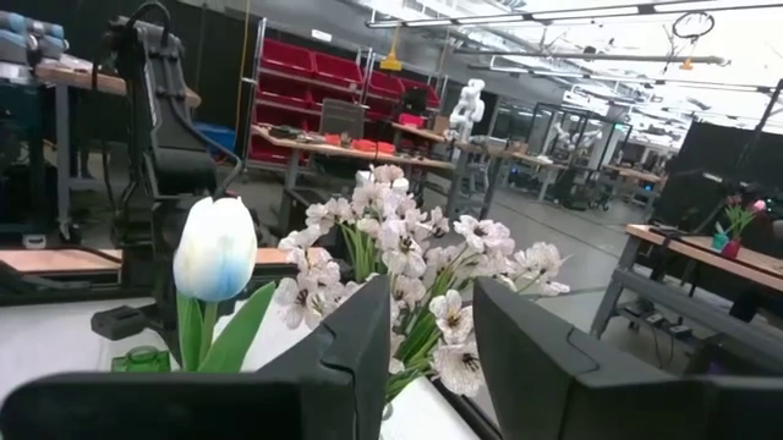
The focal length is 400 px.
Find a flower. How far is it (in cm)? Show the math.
Location: (218, 242)
Opposite edges: (210, 301), (221, 198)
Size in the image = √((221 - 210)² + (301 - 198)²) = 104 px
Physical size ≈ 4.6 cm
Depth = focal length × physical size / size in the image = 400 × 4.6 / 104 = 17.7 cm
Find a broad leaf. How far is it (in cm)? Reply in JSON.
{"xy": [226, 353], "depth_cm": 16.1}
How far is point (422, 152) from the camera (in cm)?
414.7
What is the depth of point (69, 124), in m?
2.142
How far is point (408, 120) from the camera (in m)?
4.459
